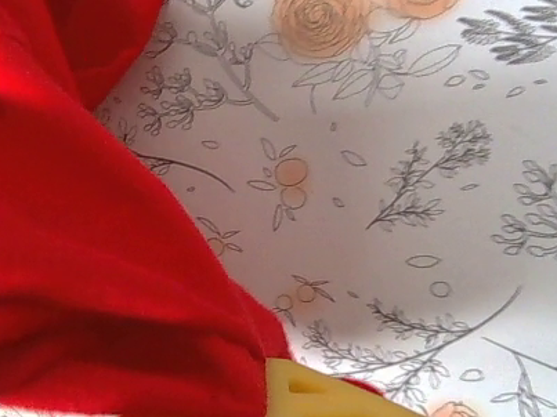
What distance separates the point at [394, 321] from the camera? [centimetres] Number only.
19.7
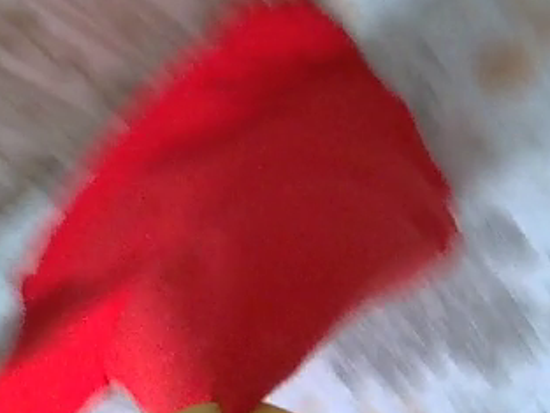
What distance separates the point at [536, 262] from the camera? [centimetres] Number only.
42.0
